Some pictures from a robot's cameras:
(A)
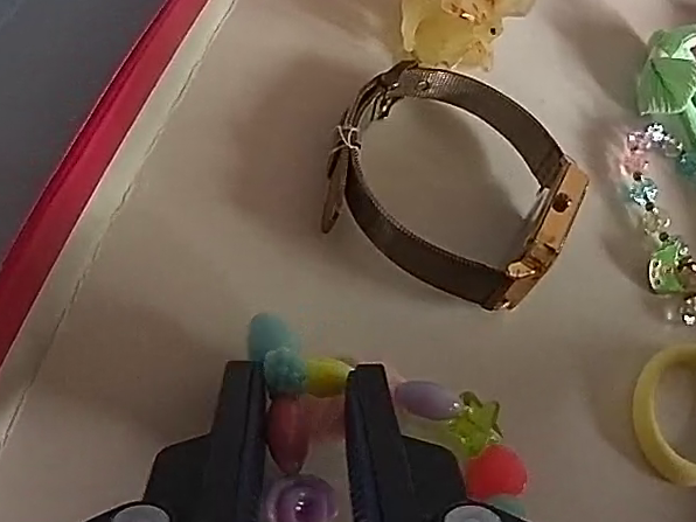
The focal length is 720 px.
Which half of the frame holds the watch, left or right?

Right

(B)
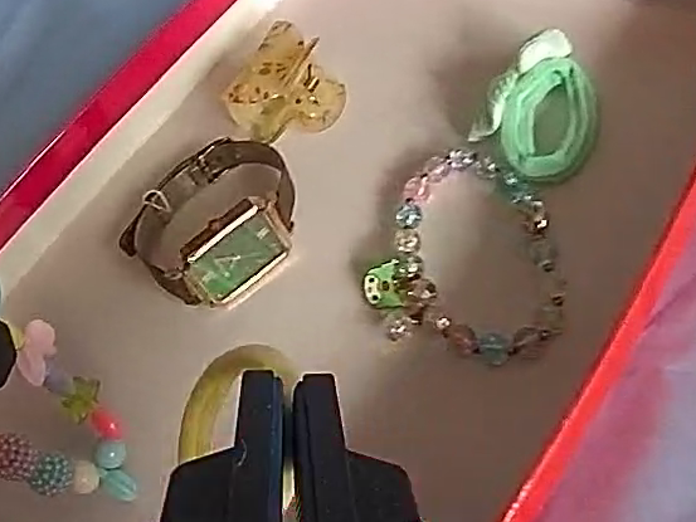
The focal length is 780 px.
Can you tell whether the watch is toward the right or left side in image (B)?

Left

